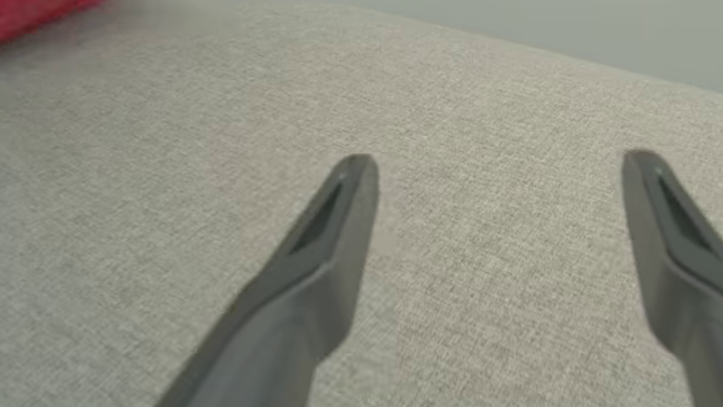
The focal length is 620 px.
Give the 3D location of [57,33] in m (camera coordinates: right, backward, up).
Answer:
(-0.188, -0.408, 0.107)

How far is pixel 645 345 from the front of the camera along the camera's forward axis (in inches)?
6.95

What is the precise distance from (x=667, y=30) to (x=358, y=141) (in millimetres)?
470

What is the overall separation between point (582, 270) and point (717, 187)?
0.262 feet

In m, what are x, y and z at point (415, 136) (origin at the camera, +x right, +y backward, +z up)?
(0.024, -0.275, 0.030)

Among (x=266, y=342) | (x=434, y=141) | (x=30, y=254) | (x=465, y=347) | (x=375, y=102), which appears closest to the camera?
(x=266, y=342)

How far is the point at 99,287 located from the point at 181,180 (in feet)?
0.19

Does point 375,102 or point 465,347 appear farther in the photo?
point 375,102

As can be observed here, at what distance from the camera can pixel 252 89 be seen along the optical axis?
32.4 centimetres

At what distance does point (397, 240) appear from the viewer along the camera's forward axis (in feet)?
0.73

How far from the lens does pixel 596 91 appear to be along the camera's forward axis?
1.004 feet

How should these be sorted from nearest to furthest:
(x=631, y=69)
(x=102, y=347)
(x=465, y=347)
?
(x=465, y=347), (x=102, y=347), (x=631, y=69)

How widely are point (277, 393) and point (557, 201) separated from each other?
7.01 inches

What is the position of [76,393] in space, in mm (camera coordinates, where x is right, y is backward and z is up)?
(-78, -195, -52)

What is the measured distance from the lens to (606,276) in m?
0.20

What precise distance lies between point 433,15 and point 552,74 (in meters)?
0.46

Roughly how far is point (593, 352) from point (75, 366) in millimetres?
152

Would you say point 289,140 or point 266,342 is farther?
point 289,140

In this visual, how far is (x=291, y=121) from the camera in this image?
29.5 centimetres

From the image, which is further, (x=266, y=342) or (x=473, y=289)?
(x=473, y=289)

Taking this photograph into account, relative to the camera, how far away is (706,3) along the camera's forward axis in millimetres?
544

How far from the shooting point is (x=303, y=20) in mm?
411

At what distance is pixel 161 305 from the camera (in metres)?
0.22
